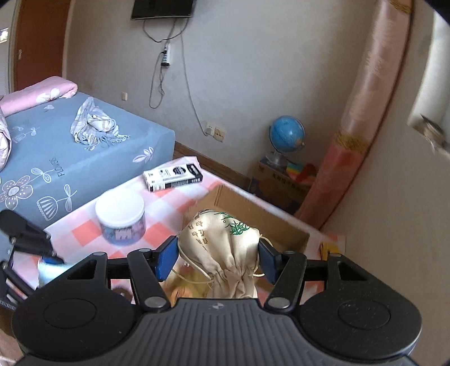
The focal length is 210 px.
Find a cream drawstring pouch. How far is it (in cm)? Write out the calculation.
Position in the image: (218, 244)
Opposite edges: (179, 252), (258, 256)
Apparent size = sqrt((258 - 179)^2 + (256 - 252)^2) = 79 px
True size: about 5.2 cm
Distance from the camera = focal length * true size / apparent size = 210 * 5.2 / 79 = 13.8 cm
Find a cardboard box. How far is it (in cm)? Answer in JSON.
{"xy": [285, 236], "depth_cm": 43.1}
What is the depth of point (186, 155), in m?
1.70
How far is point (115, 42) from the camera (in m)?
1.55
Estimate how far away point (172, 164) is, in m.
0.61
